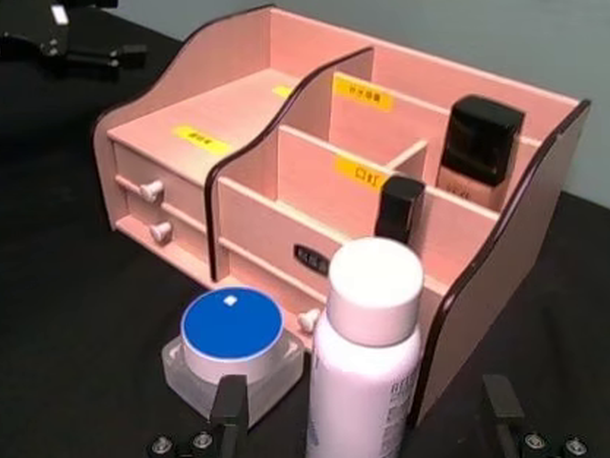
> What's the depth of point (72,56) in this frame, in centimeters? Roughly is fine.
Around 43 centimeters.
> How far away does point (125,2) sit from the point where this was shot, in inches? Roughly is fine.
It's roughly 34 inches from the lens.
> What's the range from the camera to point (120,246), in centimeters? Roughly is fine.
44 centimeters, roughly.
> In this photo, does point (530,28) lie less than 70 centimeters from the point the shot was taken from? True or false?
true
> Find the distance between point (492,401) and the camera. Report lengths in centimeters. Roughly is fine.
Depth: 15 centimeters.
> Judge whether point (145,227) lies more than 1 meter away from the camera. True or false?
false
